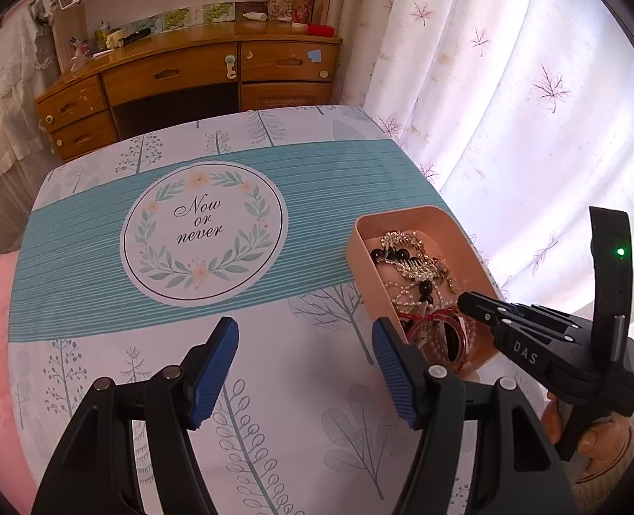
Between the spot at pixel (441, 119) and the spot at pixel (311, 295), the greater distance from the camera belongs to the spot at pixel (441, 119).
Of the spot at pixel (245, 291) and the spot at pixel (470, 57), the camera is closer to the spot at pixel (245, 291).
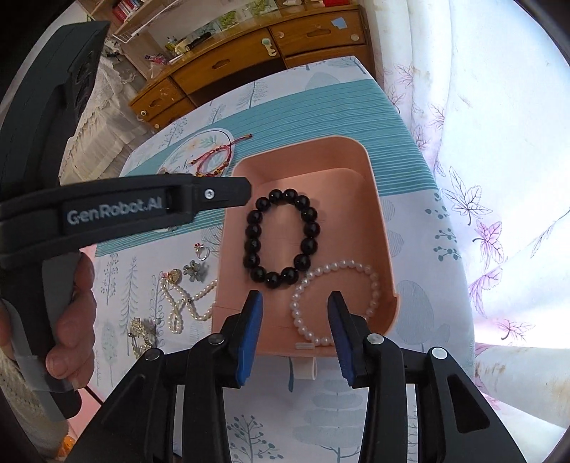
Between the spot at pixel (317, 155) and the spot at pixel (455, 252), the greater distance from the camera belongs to the spot at pixel (317, 155).
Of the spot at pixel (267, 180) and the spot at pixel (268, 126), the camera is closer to the spot at pixel (267, 180).
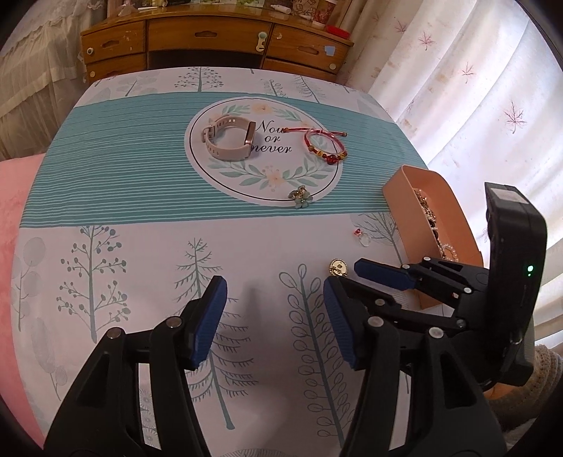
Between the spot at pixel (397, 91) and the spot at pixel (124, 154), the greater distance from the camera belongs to the spot at pixel (397, 91).
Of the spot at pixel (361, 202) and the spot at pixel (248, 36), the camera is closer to the spot at pixel (361, 202).
